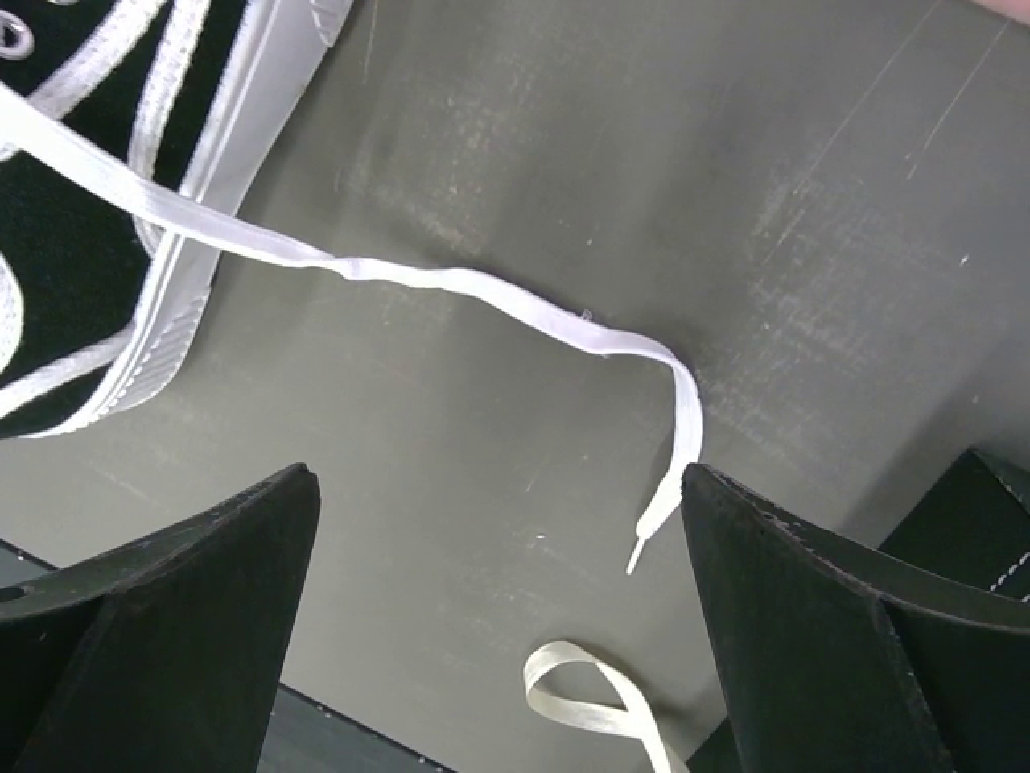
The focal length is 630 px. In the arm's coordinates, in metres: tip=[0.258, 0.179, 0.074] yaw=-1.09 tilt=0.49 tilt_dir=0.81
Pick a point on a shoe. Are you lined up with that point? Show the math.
Shoe: at (184, 87)
Where the gripper would land: (534, 376)
Error right in the picture: about -0.075 m
Error up in the picture: about 0.084 m
Picture right, in the arm's axes = (cos(yaw), sin(yaw)) = (cos(-1.09), sin(-1.09)) = (0.462, -0.887)
Picture up, in the arm's axes = (-sin(yaw), cos(yaw)) = (0.887, 0.462)
Move = error right * picture right + error up * picture up = -0.075 * (0.462, -0.887) + 0.084 * (0.887, 0.462) = (0.040, 0.105) m
Goal = tip + move = (0.258, 0.179) + (0.040, 0.105) = (0.298, 0.284) m
Length of the move = sqrt(0.040^2 + 0.105^2) = 0.112 m
Lined up (within 0.02 m)? 0.112 >= 0.02, so no
